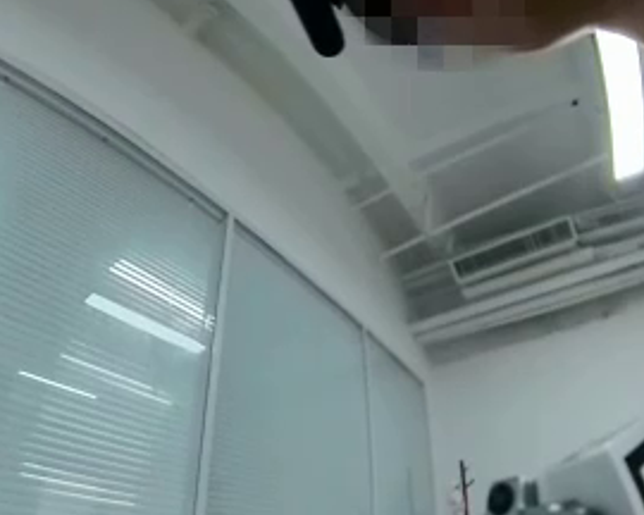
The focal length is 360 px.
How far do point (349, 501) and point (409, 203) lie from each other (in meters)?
2.155

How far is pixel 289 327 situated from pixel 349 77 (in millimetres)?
1640

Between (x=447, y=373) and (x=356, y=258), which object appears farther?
(x=447, y=373)

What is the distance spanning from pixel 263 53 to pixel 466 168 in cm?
161.8

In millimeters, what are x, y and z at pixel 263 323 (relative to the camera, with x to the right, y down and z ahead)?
(-234, 263, 1461)

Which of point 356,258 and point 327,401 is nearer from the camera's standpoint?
point 327,401

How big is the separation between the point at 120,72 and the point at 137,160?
486 mm

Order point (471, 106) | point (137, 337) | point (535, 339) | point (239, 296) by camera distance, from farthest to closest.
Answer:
1. point (535, 339)
2. point (471, 106)
3. point (239, 296)
4. point (137, 337)

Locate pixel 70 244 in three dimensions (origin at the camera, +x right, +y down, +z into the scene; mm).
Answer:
(-694, -80, 882)

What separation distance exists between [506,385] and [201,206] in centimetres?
281.1

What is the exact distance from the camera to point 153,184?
129.7cm

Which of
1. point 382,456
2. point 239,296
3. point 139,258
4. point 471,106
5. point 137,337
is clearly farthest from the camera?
point 471,106

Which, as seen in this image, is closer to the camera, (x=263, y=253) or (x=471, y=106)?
(x=263, y=253)

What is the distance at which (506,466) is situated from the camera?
8.154 ft

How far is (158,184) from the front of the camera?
4.335 ft

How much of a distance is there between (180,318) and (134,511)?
62.7cm

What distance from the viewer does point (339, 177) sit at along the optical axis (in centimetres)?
298.3

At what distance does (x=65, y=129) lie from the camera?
1.060 m

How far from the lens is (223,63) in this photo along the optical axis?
228.4 cm

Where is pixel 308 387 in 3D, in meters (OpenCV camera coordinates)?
(-0.042, 0.569, 1.544)

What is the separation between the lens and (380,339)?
247.7 centimetres

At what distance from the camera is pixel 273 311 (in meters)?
1.552

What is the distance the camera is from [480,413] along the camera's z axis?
2.847m
